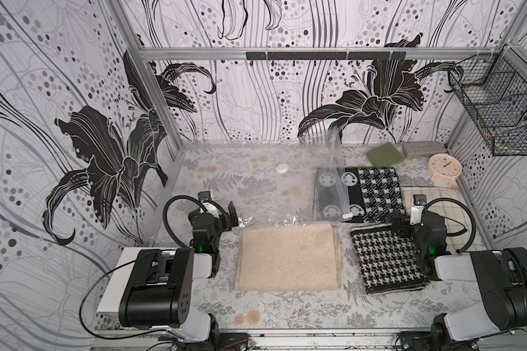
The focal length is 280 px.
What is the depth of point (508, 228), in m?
0.94
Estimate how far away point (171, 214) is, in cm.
103.3
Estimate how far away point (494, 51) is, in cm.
92.4
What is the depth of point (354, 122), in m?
1.20
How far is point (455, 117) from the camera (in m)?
1.17
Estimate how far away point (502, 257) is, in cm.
52.5
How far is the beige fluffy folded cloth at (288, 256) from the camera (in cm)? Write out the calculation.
Opposite edges: (235, 256), (341, 256)
Actual size ~ 33.0 cm
Size in pixels = 341 - 235 = 106 px
Distance from the camera = focal length * actual size / size in pixels = 280 * 33.0 / 106 = 87.2 cm
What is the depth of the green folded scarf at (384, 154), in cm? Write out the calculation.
Opposite edges: (366, 157), (401, 152)
Actual size ~ 14.7 cm
Size in pixels = sqrt((401 - 366)**2 + (157 - 152)**2) = 35 px
Distance from the camera = focal length * actual size / size in pixels = 280 * 14.7 / 35 = 117.6 cm
